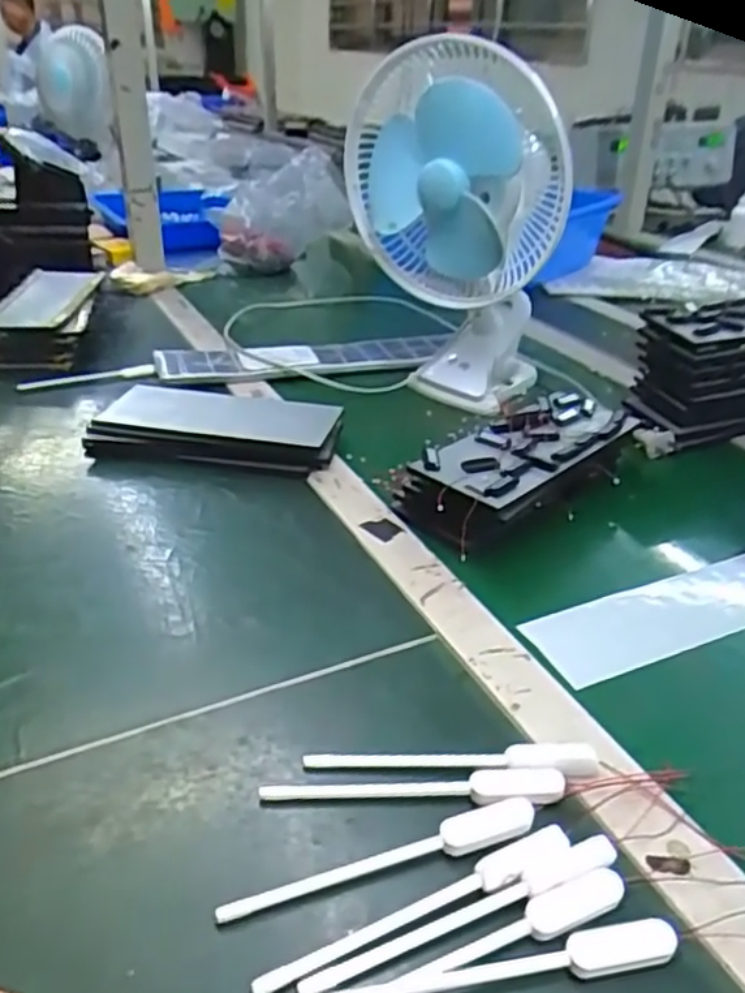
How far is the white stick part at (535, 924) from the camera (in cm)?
30.9
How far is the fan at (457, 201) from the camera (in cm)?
74.4
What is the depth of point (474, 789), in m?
0.374
